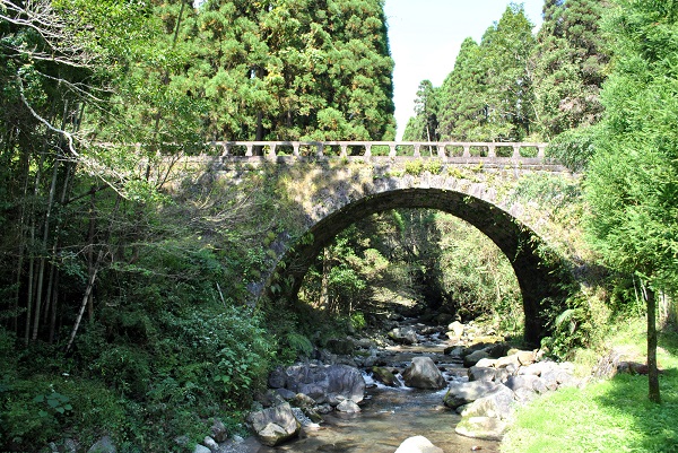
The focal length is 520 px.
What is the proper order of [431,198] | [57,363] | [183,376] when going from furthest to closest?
[431,198] > [183,376] > [57,363]

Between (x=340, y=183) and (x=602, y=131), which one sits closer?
(x=602, y=131)

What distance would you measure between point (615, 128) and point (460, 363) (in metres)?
13.1

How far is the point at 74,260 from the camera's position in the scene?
29.8ft

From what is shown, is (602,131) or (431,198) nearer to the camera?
(602,131)

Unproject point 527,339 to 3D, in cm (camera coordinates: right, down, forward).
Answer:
(774, 465, 2155)

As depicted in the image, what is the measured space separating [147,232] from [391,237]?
65.2 feet

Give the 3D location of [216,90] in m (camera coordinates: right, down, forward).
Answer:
(-5.00, -5.53, 21.34)

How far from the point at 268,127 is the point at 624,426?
18.8 m

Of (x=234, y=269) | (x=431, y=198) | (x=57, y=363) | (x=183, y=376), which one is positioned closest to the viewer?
(x=57, y=363)

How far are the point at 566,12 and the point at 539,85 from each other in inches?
176

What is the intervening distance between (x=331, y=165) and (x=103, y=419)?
11.6 m

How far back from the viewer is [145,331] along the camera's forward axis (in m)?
10.1

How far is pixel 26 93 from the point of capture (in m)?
7.17

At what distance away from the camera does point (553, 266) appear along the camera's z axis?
17.6 m

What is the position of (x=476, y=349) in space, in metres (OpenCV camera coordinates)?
(5.84, 5.24, 22.27)

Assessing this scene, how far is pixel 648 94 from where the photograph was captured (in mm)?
8328

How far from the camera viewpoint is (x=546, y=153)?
55.9ft

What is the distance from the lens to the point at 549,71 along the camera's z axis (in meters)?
29.8

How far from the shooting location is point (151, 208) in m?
10.2

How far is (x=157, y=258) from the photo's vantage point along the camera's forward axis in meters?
11.2

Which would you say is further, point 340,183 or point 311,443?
point 340,183

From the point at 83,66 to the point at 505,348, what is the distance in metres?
18.1
